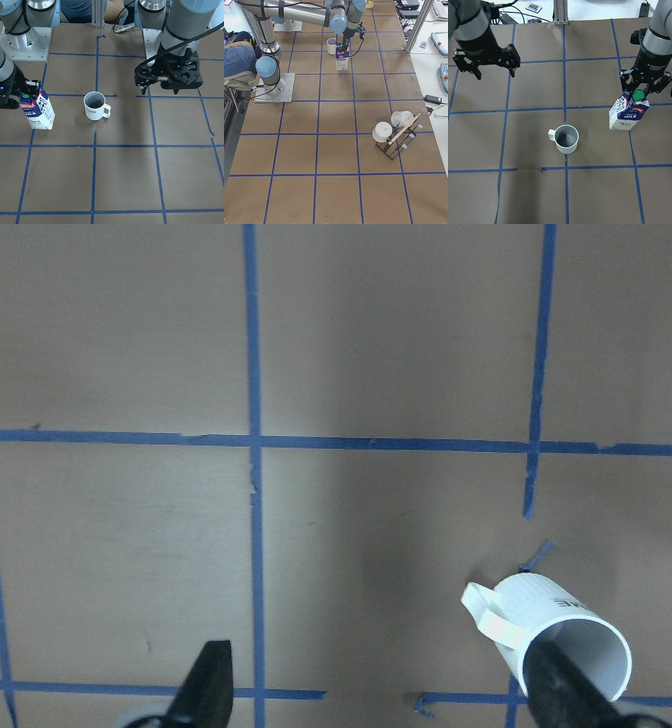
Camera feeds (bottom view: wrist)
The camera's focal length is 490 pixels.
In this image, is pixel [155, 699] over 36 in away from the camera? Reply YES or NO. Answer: NO
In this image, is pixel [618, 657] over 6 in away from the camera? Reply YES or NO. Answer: YES
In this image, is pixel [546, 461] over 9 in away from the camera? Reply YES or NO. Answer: YES
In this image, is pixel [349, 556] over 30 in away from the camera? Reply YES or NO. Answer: NO
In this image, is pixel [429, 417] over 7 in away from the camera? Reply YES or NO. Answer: YES
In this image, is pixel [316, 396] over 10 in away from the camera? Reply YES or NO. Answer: YES
